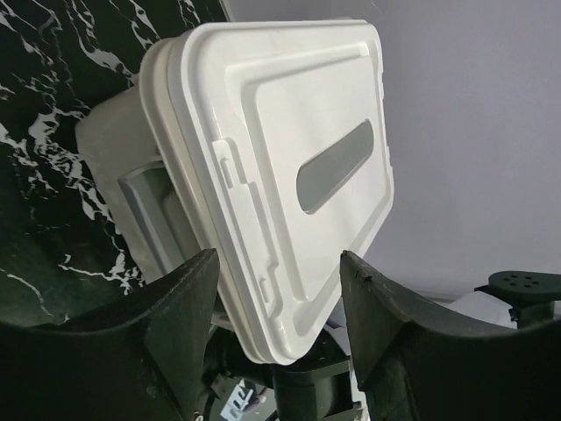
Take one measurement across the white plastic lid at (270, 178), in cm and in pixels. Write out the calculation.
Real size ≈ 21.3 cm
Edges: (256, 23), (287, 363)
Size in the image = √((287 - 256)² + (363 - 23)²) = 341 px
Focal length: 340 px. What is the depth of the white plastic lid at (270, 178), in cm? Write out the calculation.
Depth = focal length × real size / size in the image = 340 × 21.3 / 341 = 21.2 cm
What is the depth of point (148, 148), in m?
0.185
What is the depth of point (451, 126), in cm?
44.9
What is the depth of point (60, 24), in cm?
25.6
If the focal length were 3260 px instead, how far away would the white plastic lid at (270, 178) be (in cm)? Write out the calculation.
Depth = focal length × real size / size in the image = 3260 × 21.3 / 341 = 203.6 cm
